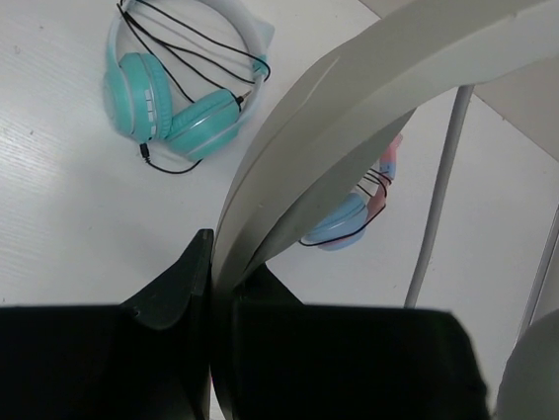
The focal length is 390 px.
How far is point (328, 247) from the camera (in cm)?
48.9
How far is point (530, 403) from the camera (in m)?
0.146
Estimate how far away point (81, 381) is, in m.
0.031
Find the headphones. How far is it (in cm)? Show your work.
Location: (138, 100)
Opposite edges: (120, 4), (238, 129)
Span in the image = sqrt((238 - 120)^2 + (129 - 4)^2) = 172 px
Real span: about 17.3 cm
Depth = focal length * real span / span in the image = 390 * 17.3 / 172 = 39.2 cm
